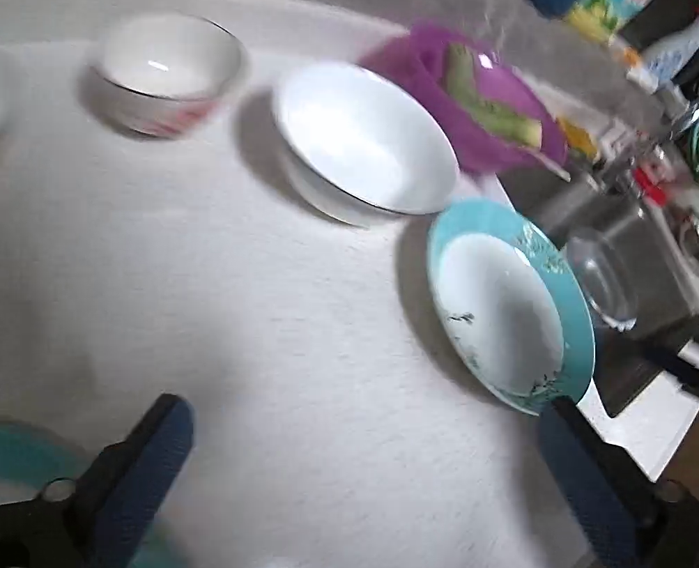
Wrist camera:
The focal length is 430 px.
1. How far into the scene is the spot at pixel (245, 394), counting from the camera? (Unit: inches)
Roughly 7.7 inches
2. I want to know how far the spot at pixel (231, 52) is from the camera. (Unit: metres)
Roughly 0.280 metres
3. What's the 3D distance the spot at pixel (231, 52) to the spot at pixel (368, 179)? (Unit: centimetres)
Roughly 14.4 centimetres
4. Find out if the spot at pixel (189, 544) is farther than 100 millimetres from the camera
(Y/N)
Y
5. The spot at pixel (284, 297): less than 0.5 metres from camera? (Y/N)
Y
